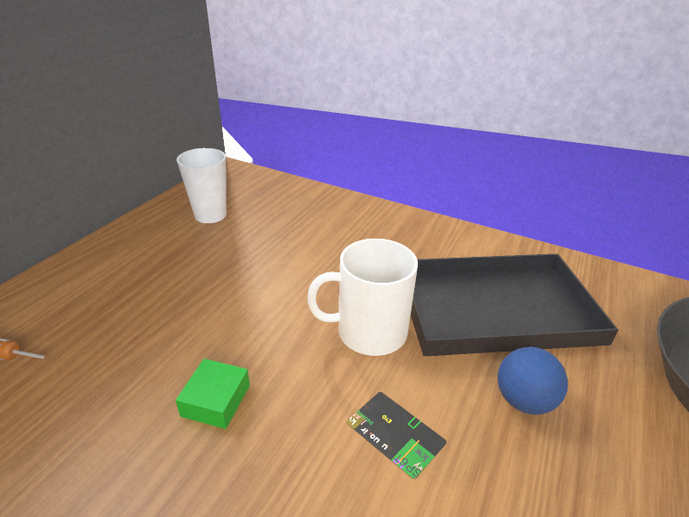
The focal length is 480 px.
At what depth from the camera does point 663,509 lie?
418 mm

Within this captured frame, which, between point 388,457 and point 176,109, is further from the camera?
point 176,109

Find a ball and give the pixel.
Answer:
(532, 380)

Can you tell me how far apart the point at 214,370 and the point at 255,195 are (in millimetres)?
424

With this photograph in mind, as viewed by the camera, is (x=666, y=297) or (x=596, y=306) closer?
(x=596, y=306)

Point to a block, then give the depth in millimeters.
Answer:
[214,393], 473 millimeters

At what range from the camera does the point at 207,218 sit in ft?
2.511

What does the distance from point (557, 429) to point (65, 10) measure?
769 mm

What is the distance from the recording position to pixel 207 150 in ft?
2.495

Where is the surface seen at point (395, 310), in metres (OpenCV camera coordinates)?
(0.055, 0.056, 0.517)

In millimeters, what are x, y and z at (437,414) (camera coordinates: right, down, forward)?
(95, 160, 490)

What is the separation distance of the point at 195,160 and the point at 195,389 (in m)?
0.415

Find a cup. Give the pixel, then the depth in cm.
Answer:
(205, 183), 72.2 cm

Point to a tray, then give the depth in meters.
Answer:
(504,306), 0.624 meters

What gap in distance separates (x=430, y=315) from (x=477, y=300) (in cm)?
7.4

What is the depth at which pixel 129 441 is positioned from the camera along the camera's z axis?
0.457m

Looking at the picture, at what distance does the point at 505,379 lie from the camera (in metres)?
0.476

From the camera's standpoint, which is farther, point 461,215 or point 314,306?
point 461,215

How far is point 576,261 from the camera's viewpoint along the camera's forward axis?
0.714 metres

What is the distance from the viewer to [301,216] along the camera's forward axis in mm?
796

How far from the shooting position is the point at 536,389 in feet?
1.494
